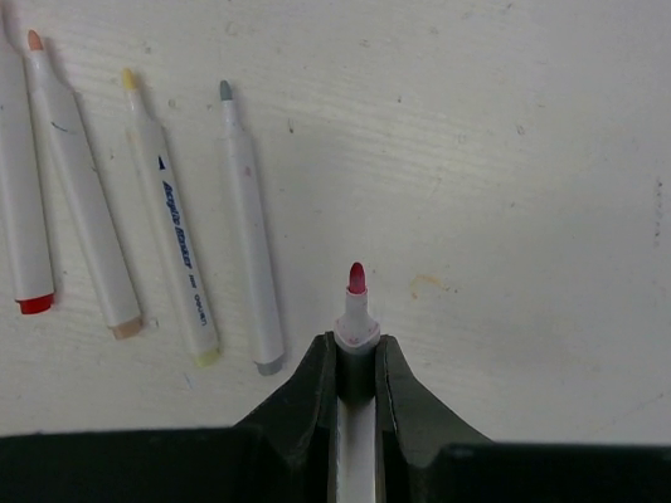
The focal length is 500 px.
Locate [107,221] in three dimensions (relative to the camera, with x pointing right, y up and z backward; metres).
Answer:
(-0.084, 0.011, -0.186)

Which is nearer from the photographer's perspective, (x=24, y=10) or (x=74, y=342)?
(x=24, y=10)

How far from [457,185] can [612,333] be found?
99mm

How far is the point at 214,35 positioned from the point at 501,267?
5.58 inches

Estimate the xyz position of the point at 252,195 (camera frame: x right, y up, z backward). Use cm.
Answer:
(-3.1, 2.1, -18.8)

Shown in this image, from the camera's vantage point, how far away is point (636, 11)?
0.609 feet

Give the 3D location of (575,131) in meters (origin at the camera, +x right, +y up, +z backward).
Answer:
(0.096, 0.048, -0.193)

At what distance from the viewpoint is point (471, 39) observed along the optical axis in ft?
0.605

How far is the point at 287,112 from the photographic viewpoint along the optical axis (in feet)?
0.610

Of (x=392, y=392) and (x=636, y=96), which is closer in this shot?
(x=392, y=392)

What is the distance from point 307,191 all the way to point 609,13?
0.443 ft

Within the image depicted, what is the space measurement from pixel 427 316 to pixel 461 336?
18 millimetres

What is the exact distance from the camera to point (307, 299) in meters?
0.200

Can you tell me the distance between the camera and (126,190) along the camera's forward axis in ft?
0.620

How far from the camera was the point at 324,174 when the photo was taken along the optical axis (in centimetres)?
19.1

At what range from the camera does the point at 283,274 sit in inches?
7.78

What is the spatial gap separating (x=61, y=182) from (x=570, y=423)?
0.233 metres

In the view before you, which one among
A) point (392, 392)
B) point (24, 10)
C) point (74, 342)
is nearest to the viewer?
point (392, 392)

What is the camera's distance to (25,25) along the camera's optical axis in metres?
0.176

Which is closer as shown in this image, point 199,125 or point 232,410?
point 199,125

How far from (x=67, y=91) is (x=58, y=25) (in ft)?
0.073

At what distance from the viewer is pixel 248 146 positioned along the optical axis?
18.5 centimetres

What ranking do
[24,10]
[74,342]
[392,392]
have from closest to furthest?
[392,392] → [24,10] → [74,342]
